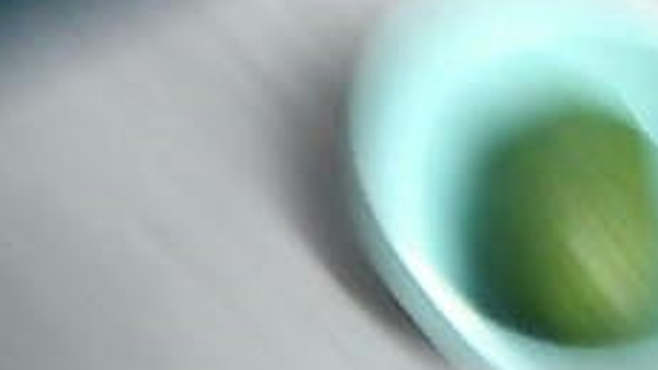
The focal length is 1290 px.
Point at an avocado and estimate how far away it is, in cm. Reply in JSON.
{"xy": [573, 226], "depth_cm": 34.3}
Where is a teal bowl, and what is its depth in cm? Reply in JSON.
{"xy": [408, 126], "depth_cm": 36.4}
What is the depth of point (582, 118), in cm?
35.8
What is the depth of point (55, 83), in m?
0.35
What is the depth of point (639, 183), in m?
0.35
